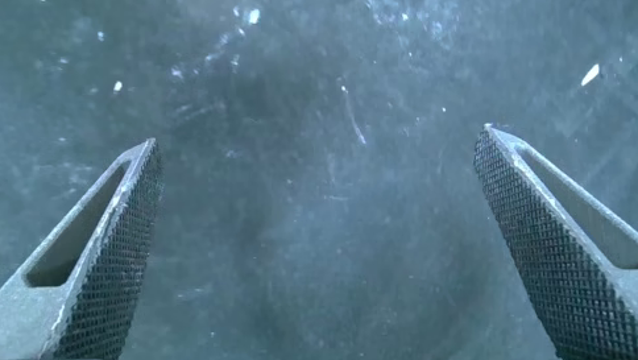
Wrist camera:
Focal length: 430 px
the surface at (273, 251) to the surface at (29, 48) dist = 15 centimeters
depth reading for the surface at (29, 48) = 18 centimeters
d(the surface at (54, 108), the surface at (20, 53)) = 3 centimeters
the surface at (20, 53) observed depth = 18 centimeters
